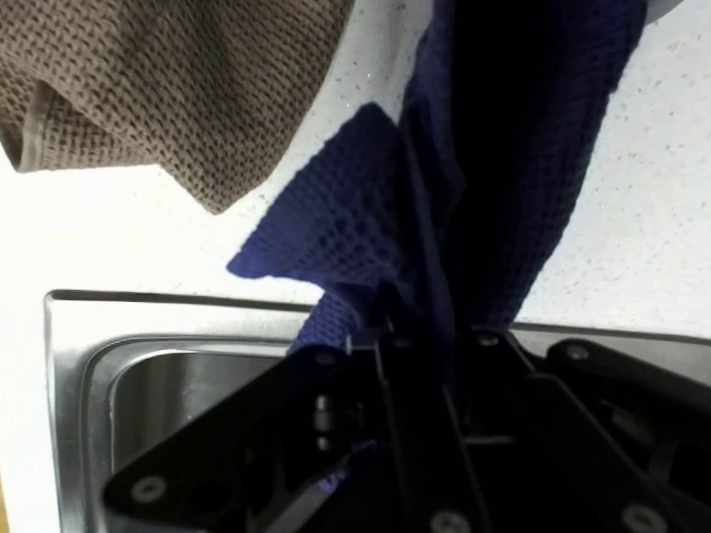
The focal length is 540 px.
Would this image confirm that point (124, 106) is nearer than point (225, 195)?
Yes

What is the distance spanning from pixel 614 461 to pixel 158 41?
0.650 feet

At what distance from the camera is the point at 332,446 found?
0.12 m

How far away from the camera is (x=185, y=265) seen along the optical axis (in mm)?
326

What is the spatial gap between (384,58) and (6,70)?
0.580 ft

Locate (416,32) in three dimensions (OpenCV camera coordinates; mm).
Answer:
(31, -119, 278)

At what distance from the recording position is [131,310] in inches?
13.26

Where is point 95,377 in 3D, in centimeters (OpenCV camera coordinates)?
(-18.0, 7.7, 36.2)

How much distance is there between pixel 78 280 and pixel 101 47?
175 mm

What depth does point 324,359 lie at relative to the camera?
0.12 metres

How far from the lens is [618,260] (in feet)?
1.26

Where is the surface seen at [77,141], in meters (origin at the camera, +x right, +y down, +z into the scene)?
(-0.117, -0.053, 0.219)

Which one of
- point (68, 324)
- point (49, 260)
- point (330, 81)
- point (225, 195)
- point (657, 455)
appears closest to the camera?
point (657, 455)

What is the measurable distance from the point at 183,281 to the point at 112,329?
0.197 feet

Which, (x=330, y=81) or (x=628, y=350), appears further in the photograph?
(x=628, y=350)

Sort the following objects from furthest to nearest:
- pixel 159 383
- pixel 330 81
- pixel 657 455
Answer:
pixel 159 383, pixel 330 81, pixel 657 455

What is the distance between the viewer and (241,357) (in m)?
0.38

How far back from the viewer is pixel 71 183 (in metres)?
0.29

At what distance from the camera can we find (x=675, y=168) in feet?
1.15

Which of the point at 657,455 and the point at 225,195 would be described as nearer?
the point at 657,455

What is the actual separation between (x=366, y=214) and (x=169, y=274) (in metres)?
0.22

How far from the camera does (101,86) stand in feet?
0.63

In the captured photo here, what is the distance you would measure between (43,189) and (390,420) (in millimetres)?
270
